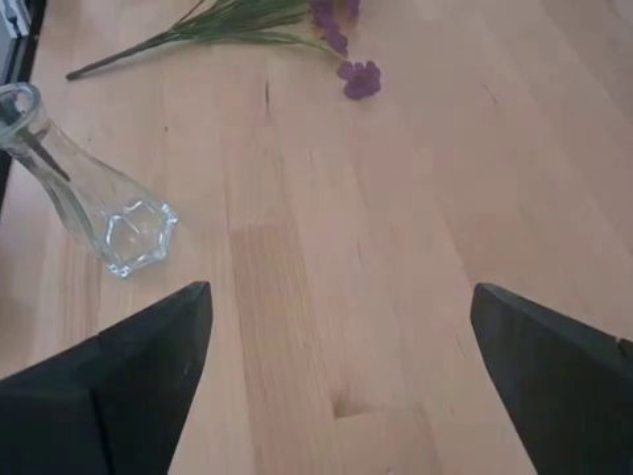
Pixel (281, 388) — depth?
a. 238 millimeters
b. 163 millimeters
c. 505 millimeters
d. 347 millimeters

a. 238 millimeters

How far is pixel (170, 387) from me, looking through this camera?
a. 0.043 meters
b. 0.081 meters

b. 0.081 meters

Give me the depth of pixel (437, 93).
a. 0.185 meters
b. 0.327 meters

b. 0.327 meters

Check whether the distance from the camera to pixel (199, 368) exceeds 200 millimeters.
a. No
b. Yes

a. No

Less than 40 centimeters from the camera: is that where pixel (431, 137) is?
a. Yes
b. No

a. Yes

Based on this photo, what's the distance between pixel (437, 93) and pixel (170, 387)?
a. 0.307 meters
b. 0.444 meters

a. 0.307 meters

